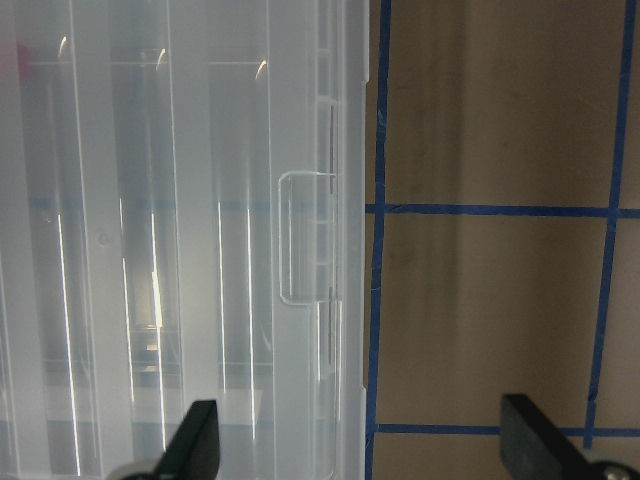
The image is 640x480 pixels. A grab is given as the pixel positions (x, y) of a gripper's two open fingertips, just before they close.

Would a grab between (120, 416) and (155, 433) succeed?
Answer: Yes

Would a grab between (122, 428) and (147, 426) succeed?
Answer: Yes

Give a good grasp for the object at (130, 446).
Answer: [[120, 421], [149, 418]]

